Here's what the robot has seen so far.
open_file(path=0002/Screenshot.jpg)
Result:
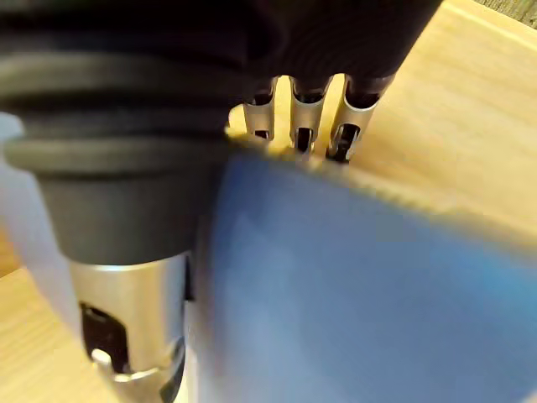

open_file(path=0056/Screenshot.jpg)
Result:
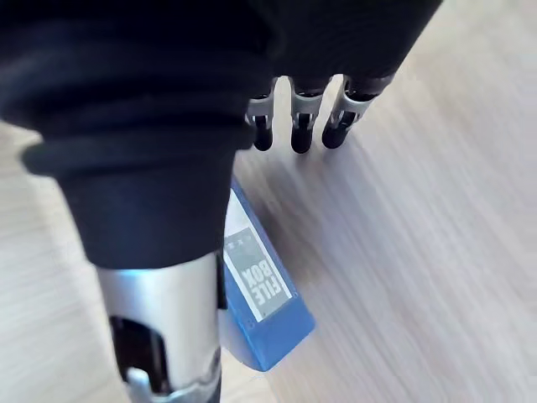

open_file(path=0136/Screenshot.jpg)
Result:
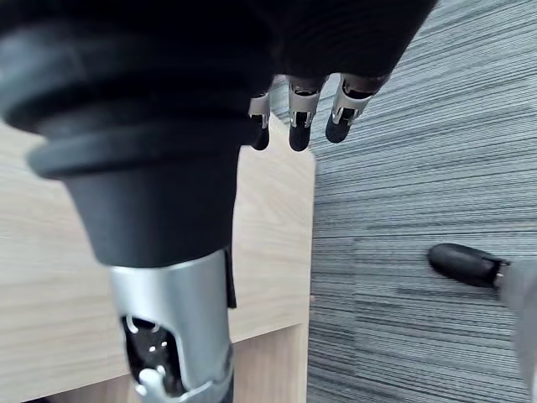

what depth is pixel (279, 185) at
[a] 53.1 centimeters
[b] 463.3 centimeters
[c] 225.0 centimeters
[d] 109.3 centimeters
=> [a]
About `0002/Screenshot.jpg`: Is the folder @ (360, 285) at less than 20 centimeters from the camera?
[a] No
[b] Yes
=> [b]
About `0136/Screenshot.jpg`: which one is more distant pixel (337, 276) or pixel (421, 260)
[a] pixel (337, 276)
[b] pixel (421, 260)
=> [a]
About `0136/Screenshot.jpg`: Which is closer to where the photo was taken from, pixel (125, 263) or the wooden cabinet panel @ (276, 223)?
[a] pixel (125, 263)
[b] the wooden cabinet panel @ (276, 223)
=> [a]
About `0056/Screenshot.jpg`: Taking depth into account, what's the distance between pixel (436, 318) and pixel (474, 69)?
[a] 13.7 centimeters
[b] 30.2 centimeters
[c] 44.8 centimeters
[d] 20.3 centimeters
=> [a]
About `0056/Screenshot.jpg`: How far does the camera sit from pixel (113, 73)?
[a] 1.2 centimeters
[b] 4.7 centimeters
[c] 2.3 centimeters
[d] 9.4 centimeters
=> [b]
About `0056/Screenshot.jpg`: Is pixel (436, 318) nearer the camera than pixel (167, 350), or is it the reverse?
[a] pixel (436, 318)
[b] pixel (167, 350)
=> [b]
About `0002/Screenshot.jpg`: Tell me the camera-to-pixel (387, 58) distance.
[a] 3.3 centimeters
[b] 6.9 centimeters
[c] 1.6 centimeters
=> [b]
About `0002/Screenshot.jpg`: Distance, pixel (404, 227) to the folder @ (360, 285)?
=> 2.8 centimeters
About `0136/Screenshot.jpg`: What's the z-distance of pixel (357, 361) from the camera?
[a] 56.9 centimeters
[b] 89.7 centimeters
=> [a]
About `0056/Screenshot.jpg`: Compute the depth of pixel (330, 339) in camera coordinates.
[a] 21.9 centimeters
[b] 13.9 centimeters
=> [a]
